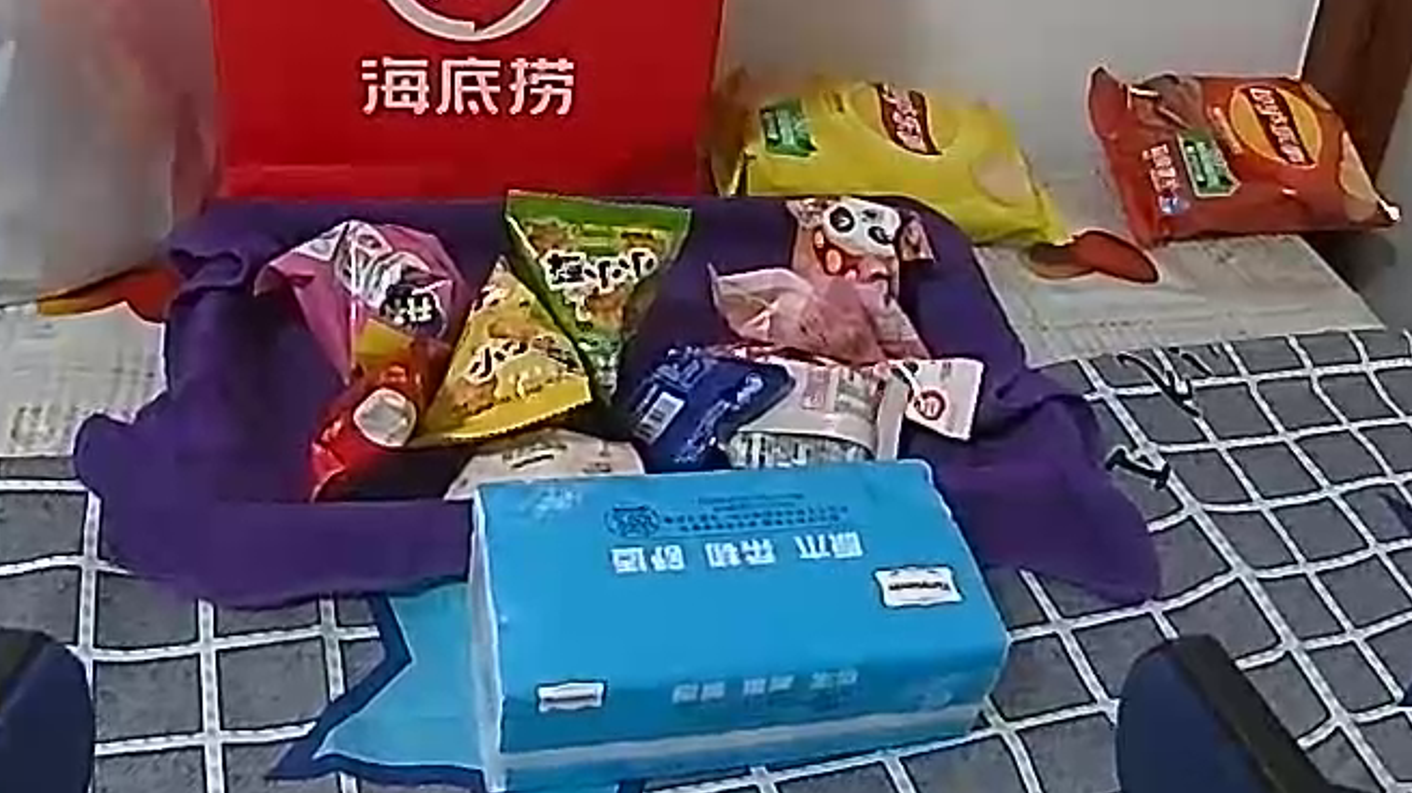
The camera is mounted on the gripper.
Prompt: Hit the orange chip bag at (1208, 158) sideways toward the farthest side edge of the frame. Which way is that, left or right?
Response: left

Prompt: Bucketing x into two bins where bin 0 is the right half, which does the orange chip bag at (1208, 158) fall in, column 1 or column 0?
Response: column 0

